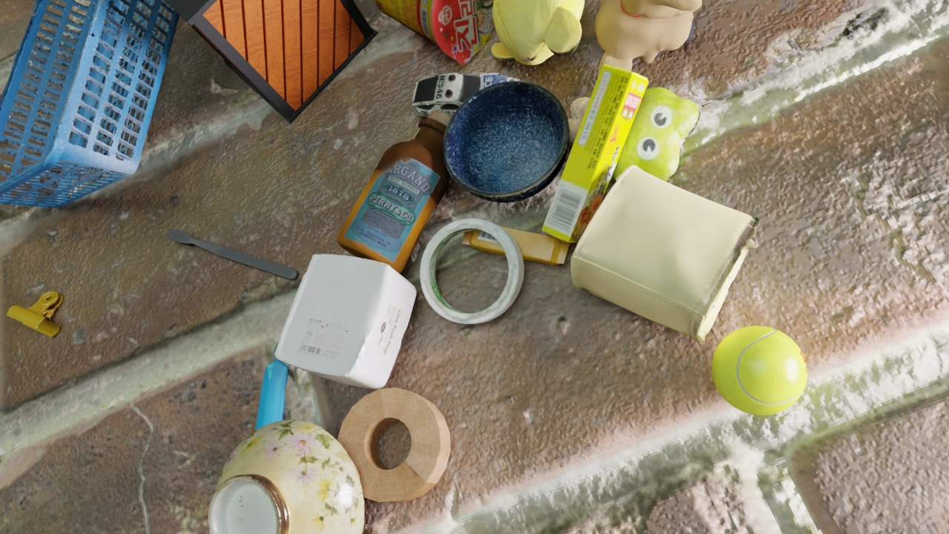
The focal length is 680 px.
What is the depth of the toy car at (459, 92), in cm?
67.0
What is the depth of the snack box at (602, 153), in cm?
57.5
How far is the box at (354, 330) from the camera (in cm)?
62.5
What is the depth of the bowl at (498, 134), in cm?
62.3
